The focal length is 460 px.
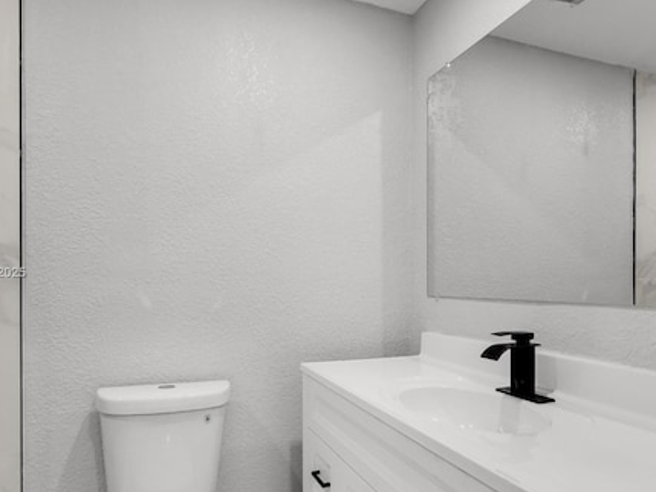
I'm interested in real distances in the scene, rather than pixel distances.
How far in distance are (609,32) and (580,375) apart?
85 centimetres

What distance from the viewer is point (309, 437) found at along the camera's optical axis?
4.97ft

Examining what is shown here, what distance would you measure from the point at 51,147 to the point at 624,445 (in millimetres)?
1709

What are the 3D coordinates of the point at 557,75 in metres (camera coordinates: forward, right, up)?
(1.35, 0.65, 0.48)

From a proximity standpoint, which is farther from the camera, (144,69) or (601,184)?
(144,69)

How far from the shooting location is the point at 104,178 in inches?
60.4

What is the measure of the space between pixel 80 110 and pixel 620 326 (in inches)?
66.4

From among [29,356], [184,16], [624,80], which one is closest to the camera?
[624,80]

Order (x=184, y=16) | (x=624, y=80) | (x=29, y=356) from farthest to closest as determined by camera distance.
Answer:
(x=184, y=16), (x=29, y=356), (x=624, y=80)

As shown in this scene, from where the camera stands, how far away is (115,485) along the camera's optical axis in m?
1.36

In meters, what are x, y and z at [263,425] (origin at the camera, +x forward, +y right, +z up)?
(1.69, -0.24, -0.68)

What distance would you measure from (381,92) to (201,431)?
4.82 feet

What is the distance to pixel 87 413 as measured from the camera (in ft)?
4.82

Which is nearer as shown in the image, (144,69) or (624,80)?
(624,80)

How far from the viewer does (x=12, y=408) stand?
1.21 m

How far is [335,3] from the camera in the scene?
1.89m

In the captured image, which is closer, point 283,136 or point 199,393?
point 199,393

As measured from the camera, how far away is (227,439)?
1.63 metres

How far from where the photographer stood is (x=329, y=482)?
1.35 meters

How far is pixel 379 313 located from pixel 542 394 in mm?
770

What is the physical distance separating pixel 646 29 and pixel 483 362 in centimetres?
95

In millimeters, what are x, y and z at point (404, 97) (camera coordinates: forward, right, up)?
(1984, 319, 621)

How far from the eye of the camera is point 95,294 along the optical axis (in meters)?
1.50
